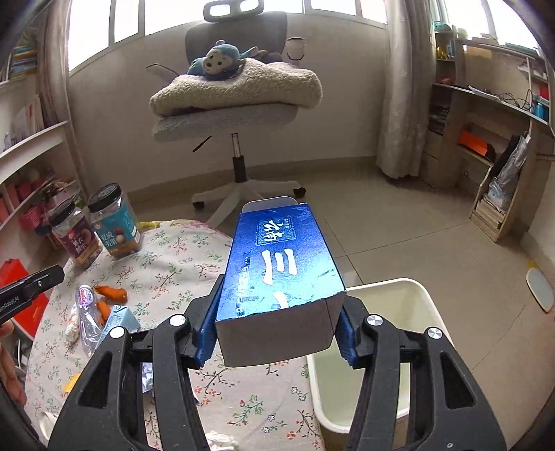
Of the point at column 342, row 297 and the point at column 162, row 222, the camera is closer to the point at column 342, row 297.
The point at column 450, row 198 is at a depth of 1039 millimeters.
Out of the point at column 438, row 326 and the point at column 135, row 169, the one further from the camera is the point at column 135, row 169.
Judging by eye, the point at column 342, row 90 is 1083 millimeters from the camera.
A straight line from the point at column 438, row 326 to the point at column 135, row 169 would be 1537 millimeters long.
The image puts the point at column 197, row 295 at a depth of 336 millimeters.
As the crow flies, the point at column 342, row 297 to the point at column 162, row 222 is 543 millimeters.
